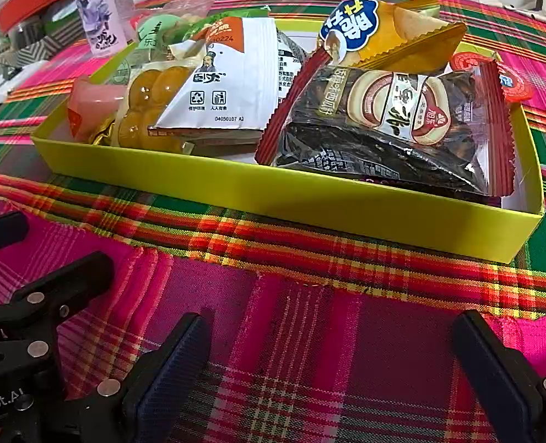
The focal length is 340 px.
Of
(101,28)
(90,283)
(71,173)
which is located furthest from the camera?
(101,28)

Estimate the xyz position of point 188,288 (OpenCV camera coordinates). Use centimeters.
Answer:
(-3.5, 2.7, 13.5)

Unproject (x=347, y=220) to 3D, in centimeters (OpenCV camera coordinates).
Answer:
(2.9, 0.0, 13.1)

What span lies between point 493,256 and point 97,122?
9.10 inches

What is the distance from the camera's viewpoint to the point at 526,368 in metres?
0.063

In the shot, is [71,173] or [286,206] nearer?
[286,206]

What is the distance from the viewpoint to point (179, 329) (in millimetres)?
98

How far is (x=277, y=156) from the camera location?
0.124 meters

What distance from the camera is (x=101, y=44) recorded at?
0.310m

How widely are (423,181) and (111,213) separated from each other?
152mm

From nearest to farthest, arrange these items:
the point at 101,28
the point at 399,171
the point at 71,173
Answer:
1. the point at 399,171
2. the point at 71,173
3. the point at 101,28

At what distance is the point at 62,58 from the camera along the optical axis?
385 millimetres

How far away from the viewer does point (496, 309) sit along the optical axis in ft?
0.350

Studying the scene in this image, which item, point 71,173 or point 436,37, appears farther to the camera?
point 71,173

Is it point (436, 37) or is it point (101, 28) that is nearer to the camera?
point (436, 37)

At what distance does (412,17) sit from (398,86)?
0.158ft

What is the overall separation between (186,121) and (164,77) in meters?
0.050

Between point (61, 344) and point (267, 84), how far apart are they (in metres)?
0.148

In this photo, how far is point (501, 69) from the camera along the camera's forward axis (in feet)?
0.450

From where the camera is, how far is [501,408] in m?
0.062

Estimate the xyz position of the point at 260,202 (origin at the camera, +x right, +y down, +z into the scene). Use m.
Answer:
(-0.005, -0.008, 0.142)

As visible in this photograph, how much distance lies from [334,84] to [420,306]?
0.091 metres

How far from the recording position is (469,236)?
4.38 inches
